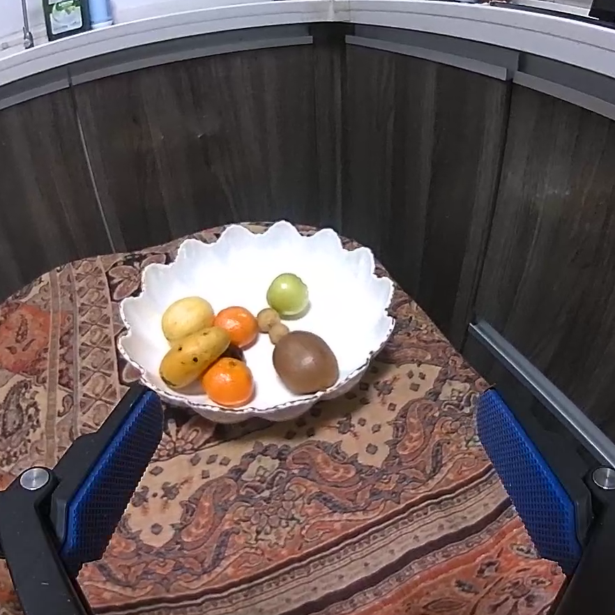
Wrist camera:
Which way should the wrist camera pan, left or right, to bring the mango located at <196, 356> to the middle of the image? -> left
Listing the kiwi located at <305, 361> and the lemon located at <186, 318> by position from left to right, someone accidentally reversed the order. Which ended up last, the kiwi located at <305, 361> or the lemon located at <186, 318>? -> the lemon
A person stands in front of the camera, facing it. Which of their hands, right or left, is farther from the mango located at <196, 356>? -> left
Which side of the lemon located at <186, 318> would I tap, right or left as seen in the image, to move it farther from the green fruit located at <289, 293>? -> right
